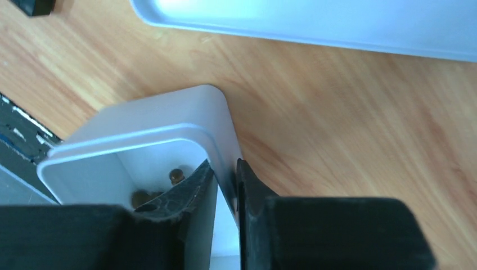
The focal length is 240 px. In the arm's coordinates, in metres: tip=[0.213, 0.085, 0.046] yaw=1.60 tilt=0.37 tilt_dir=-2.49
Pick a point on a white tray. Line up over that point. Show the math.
White tray: at (414, 27)
Where the gripper would land: (236, 139)
Offset right in the image ≈ 0.088 m
Offset up in the image ≈ 0.074 m
Image right, in the arm's axes = (cos(yaw), sin(yaw)) = (cos(1.60), sin(1.60)) = (-0.029, 1.000)
Image up, in the arm's axes = (-sin(yaw), cos(yaw)) = (-1.000, -0.029)
Move = offset right × image right + offset up × image up = 0.088 × (-0.029, 1.000) + 0.074 × (-1.000, -0.029) = (-0.077, 0.086) m
Goal = tip + move = (0.213, 0.085) + (-0.077, 0.086) = (0.136, 0.171) m
Length of the move = √((-0.077)² + 0.086²) = 0.115 m
Already lined up (within 0.02 m)? 0.115 ≥ 0.02, so no
